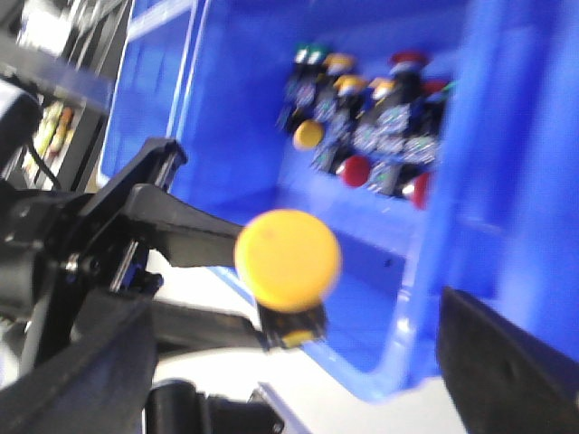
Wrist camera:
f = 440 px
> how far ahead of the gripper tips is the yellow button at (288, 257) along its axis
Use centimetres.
That'd be 3.5 cm.
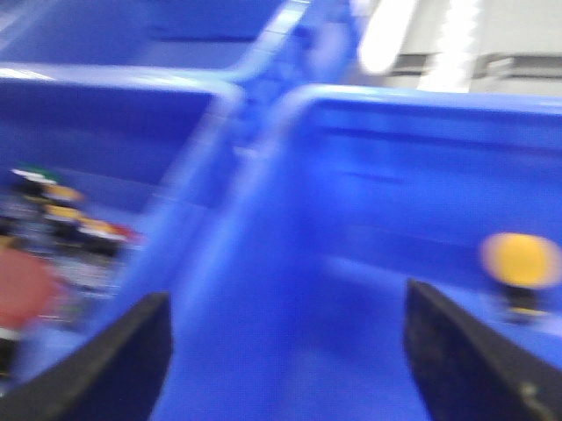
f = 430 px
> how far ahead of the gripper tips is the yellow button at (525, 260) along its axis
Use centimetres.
That'd be 13.8 cm.
